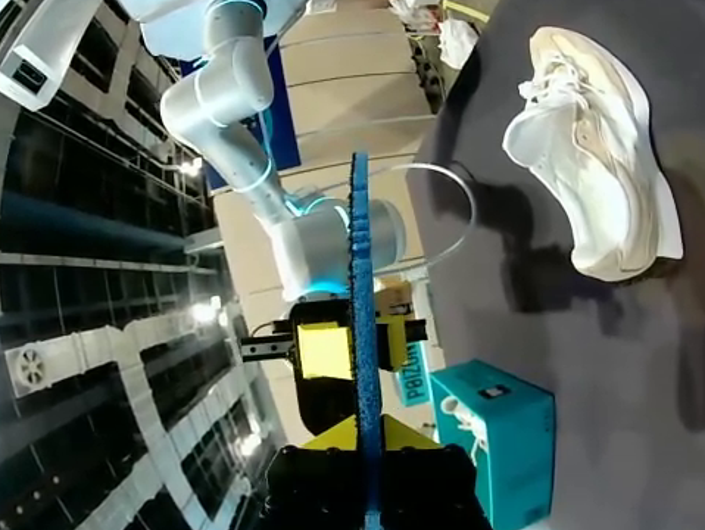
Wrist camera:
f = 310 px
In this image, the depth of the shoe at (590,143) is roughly 0.18 meters.
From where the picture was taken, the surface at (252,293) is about 2.28 meters away.
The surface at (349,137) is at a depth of 2.26 meters.
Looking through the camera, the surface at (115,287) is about 3.92 meters away.
